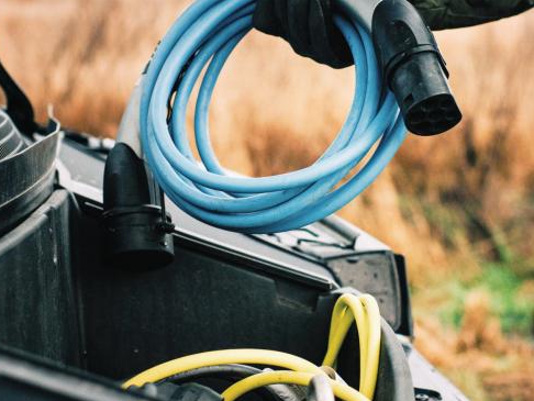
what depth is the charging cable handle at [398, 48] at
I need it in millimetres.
1102 mm

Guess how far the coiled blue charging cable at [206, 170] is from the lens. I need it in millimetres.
1212 mm

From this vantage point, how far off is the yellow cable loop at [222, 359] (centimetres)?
110 cm

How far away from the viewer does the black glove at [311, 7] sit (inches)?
46 in

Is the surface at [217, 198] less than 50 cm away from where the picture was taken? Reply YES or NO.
NO

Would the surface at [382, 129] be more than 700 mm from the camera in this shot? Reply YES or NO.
YES

